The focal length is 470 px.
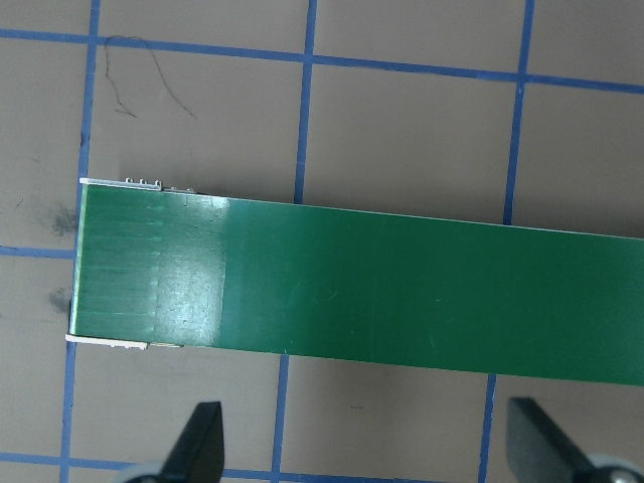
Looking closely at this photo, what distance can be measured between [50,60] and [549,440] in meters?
0.595

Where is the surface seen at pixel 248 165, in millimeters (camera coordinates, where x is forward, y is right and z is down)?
(524, -90, -82)

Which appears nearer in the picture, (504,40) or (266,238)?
(266,238)

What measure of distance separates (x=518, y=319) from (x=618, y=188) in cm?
21.4

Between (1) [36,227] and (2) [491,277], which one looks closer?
(2) [491,277]

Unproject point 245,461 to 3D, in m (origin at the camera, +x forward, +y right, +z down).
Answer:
(0.531, -0.095, 0.255)

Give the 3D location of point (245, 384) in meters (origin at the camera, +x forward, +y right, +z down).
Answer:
(0.529, -0.094, 0.166)

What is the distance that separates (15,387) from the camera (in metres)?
0.522

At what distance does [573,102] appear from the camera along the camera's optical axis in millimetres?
532

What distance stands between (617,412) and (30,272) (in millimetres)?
692

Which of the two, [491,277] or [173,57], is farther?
[173,57]

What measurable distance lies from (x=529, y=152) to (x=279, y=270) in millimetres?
317

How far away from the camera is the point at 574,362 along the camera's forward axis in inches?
18.32

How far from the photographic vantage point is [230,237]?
45.4 cm

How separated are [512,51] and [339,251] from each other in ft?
1.013

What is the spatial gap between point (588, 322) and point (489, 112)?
24.9cm

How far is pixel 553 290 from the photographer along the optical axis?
0.463 m

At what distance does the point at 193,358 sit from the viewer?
52.7cm

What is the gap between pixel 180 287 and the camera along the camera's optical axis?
45.4 centimetres

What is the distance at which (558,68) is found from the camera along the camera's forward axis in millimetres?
531

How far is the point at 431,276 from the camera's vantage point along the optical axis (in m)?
0.459
